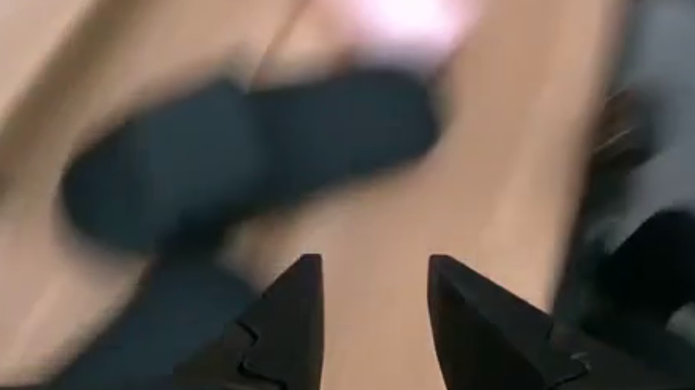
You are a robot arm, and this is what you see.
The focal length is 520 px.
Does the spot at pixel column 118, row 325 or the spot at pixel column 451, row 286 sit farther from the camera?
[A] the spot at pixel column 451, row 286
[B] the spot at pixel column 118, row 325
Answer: [B] the spot at pixel column 118, row 325
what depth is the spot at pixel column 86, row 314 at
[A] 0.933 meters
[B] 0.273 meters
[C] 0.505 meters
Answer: [B] 0.273 meters
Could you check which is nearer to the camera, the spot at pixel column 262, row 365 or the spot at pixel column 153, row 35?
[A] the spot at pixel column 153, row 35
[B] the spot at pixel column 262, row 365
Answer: [B] the spot at pixel column 262, row 365
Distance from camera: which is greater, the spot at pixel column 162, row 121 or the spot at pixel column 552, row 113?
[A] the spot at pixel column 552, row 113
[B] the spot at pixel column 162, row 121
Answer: [A] the spot at pixel column 552, row 113
